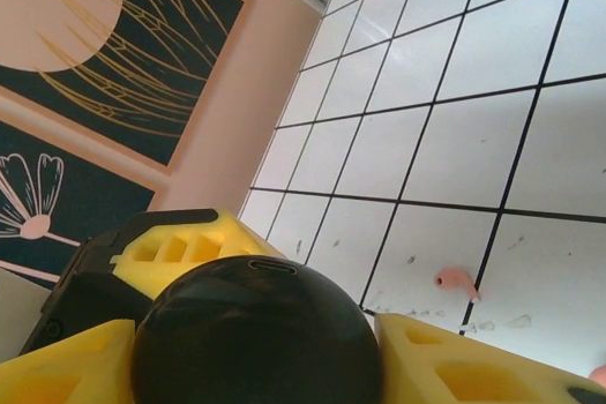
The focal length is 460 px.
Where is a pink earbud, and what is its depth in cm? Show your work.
Position in the image: (450, 278)
Edges: (438, 273), (475, 288)
Apparent size = sqrt((475 - 438)^2 + (288 - 273)^2) = 40 px
Real size: about 2.7 cm
Depth = focal length * real size / apparent size = 460 * 2.7 / 40 = 31.1 cm
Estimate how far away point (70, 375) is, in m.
0.07
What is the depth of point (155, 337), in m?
0.08
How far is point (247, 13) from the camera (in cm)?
76.8
